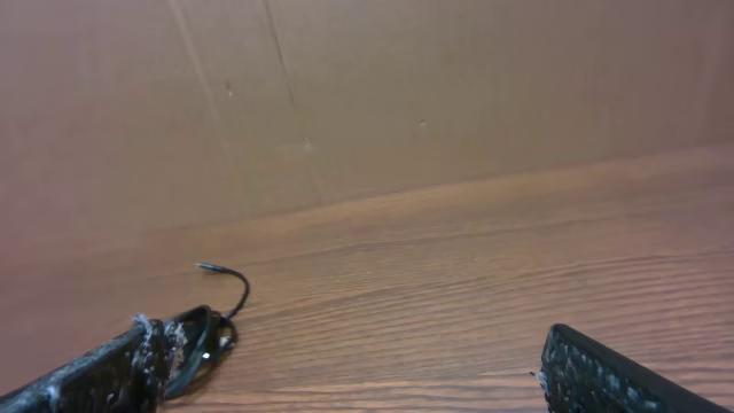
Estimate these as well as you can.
What is the depth value of pixel [686, 53]?

About 20.4 inches.

Estimate the distance between the camera and pixel [498, 88].

About 22.1 inches.

Of pixel [135, 200] and pixel [155, 287], which is a longer way from the camera?

Pixel [135, 200].

Please give distance of pixel [498, 88] from pixel [90, 319].

About 26.1 inches.

Would you say pixel [140, 357] or pixel [90, 319] is farther from the camera?

Pixel [90, 319].

From this vantage point, how far off is pixel [479, 85]?

About 22.1 inches.

what is distance between pixel [155, 287] and pixel [479, 85]

About 22.2 inches.

